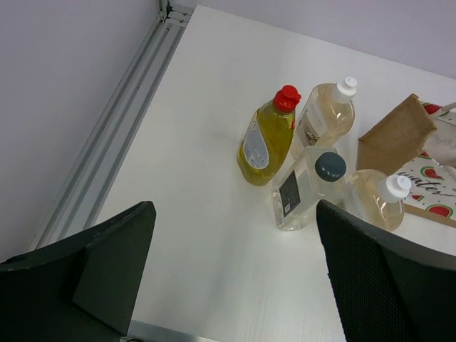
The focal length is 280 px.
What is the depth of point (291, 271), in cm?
44.8
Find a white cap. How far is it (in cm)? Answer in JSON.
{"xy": [393, 189], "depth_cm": 32.9}
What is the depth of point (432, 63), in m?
0.70
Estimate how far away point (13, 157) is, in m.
0.37
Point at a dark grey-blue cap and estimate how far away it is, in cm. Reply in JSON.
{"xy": [330, 164], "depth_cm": 33.2}
